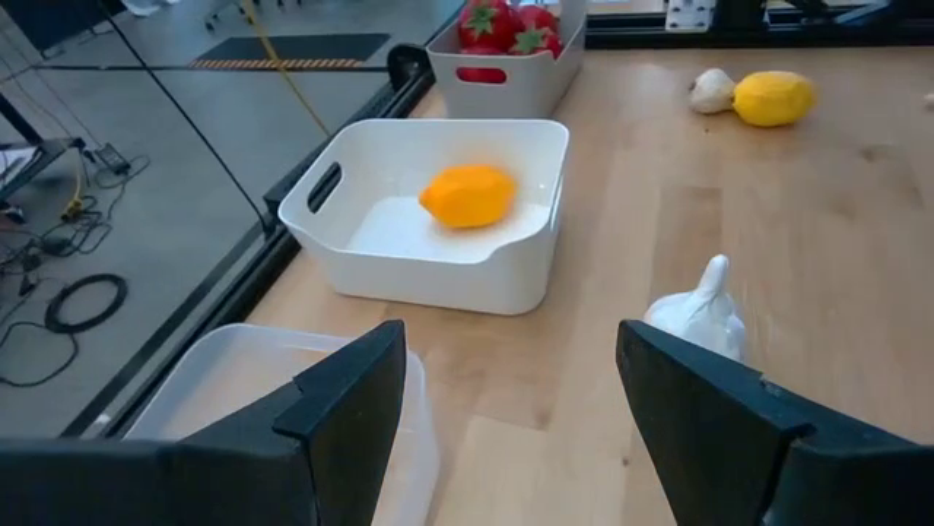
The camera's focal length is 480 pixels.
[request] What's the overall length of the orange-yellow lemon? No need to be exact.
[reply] 81mm
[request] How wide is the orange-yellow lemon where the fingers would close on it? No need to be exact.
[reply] 51mm
